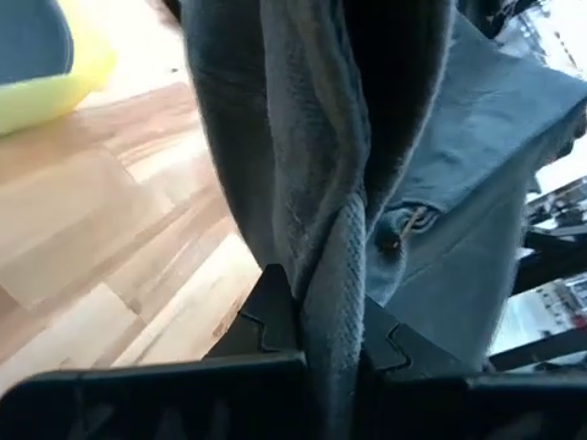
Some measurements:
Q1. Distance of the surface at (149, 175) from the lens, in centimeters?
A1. Roughly 35.9 cm.

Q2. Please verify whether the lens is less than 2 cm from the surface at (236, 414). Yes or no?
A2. No.

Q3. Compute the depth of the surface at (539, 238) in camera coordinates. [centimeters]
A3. Roughly 53.1 cm.

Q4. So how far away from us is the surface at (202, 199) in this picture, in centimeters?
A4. It's roughly 39.7 cm from the lens.

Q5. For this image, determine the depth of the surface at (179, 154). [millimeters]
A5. I'd say 403 mm.

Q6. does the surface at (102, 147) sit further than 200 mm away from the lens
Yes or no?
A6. Yes.

